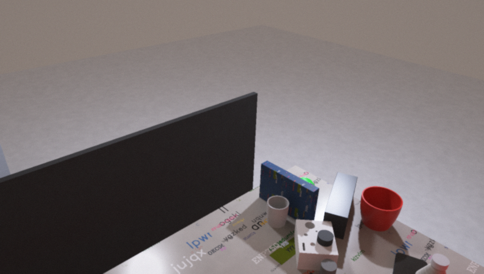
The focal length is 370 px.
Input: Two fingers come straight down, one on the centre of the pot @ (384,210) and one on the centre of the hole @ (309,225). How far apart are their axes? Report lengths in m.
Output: roughly 0.226 metres
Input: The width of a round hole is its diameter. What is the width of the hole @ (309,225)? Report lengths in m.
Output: roughly 0.026 metres
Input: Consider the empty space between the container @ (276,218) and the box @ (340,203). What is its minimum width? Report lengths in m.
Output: roughly 0.097 metres
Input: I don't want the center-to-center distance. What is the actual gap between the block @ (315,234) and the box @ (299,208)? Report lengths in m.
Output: roughly 0.031 metres
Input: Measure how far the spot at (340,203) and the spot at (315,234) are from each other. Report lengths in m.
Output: roughly 0.132 metres
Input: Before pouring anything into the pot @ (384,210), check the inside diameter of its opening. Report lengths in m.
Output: roughly 0.103 metres
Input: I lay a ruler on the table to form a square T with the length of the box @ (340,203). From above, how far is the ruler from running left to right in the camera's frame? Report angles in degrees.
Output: roughly 21 deg
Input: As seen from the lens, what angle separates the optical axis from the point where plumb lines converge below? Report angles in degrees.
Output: roughly 61 deg
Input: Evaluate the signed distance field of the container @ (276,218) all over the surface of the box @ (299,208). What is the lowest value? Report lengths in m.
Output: roughly 0.015 metres
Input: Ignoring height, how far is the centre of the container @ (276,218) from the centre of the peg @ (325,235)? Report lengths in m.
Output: roughly 0.167 metres
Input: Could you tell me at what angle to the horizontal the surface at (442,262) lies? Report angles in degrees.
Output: roughly 1 deg
